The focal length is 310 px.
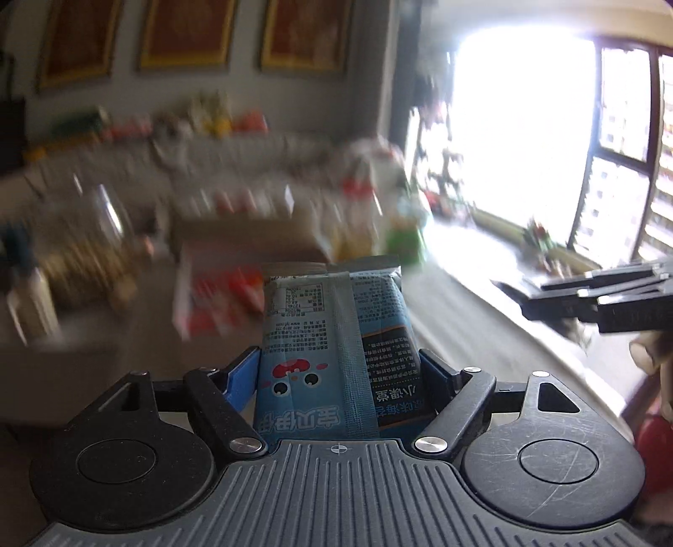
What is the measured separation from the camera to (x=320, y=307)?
0.493 feet

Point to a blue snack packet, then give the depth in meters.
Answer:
[332,337], 0.138 meters

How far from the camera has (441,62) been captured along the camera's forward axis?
2474 millimetres

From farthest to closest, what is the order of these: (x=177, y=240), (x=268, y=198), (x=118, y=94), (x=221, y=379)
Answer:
(x=118, y=94) > (x=268, y=198) > (x=177, y=240) > (x=221, y=379)

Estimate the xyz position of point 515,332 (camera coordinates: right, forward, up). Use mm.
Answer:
(282, 440, -84)

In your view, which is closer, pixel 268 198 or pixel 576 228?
pixel 268 198

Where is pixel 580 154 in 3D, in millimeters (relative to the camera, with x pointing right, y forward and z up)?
(2189, 2065, 1126)

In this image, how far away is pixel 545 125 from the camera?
89.99 inches

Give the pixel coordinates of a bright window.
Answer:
[525,147]

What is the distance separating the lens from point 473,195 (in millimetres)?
3307

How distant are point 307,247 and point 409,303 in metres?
0.181

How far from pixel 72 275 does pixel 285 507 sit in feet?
2.330

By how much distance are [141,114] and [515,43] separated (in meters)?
3.522

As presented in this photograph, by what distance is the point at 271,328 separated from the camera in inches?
5.64

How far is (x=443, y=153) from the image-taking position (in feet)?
11.262

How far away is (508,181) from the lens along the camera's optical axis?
2.860 metres

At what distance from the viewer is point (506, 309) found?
0.490m

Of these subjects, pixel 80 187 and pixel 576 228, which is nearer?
pixel 80 187

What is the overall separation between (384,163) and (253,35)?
4.655 ft
